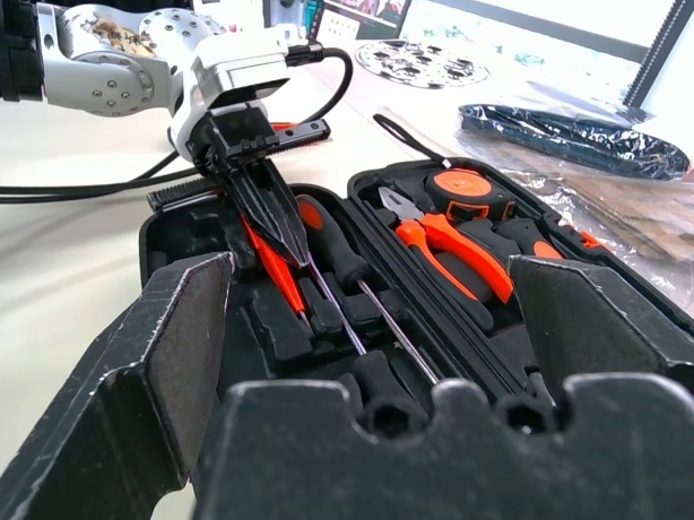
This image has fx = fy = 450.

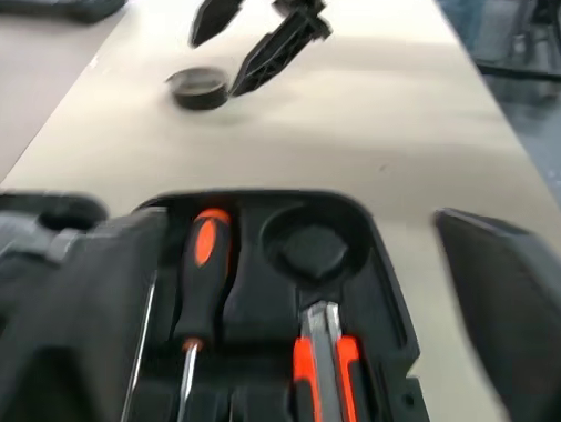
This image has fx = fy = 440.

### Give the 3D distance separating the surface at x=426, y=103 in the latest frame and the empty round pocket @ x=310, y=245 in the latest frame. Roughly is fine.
21 cm

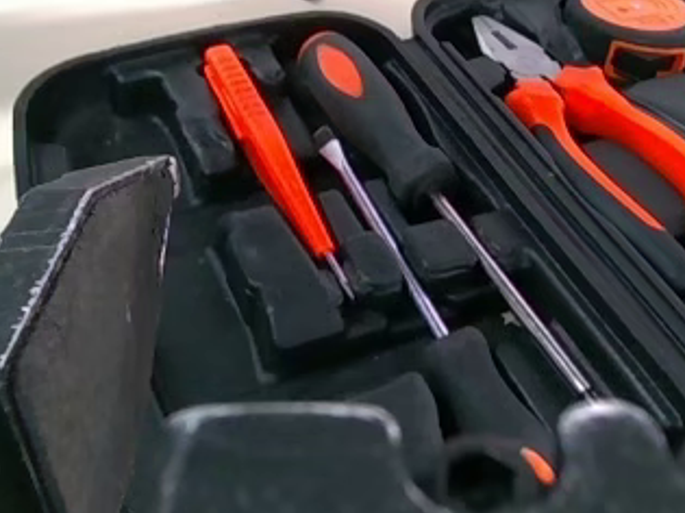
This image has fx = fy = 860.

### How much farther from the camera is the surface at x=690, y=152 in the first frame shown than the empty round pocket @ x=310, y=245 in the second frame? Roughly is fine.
21 cm

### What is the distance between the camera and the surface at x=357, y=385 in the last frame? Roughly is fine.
23 cm

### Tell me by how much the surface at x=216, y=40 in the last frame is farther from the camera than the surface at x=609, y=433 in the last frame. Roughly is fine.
27 cm

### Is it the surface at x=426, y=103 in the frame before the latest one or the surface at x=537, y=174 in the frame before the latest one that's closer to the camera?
the surface at x=537, y=174 in the frame before the latest one

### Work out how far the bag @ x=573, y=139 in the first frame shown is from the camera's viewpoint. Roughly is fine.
43 cm

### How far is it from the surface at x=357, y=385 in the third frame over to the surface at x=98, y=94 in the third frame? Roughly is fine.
15 cm

